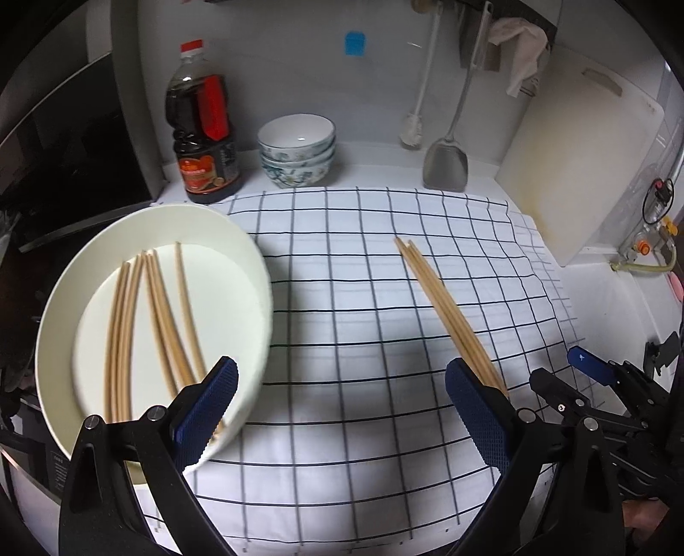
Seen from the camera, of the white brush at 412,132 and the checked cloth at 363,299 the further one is the white brush.
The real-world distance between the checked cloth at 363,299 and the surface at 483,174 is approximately 46.3cm.
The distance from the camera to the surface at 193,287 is 25.3cm.
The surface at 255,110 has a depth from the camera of 35.2cm.
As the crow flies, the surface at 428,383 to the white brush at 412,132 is 41.6cm.
